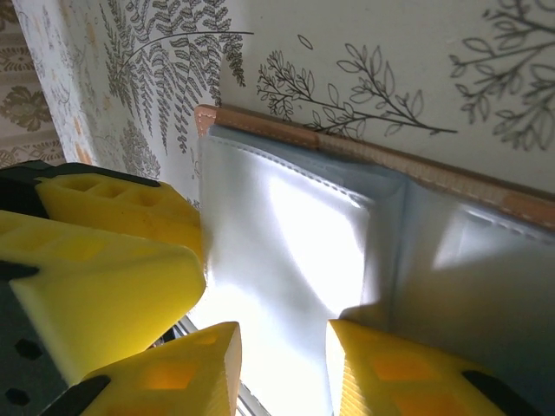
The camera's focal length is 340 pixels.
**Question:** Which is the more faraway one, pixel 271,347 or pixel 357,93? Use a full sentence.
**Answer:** Of the pair pixel 271,347 and pixel 357,93, the one farther out is pixel 271,347.

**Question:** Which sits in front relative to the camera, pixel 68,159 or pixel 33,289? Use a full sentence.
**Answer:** Comparing pixel 68,159 and pixel 33,289, the smaller distance from the camera belongs to pixel 33,289.

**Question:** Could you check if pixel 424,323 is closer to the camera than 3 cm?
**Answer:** No

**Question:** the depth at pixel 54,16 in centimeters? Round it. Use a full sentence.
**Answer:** The estimated depth of pixel 54,16 from the camera is 27 cm.

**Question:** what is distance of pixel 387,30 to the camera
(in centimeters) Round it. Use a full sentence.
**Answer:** The camera sees pixel 387,30 at a depth of 7 cm.

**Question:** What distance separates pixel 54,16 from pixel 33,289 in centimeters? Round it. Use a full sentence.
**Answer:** A straight line from pixel 54,16 to pixel 33,289 would be 30 cm long.

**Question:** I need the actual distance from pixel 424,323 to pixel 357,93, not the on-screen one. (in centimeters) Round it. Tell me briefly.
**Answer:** Straight-line distance, pixel 424,323 to pixel 357,93: 6 cm.

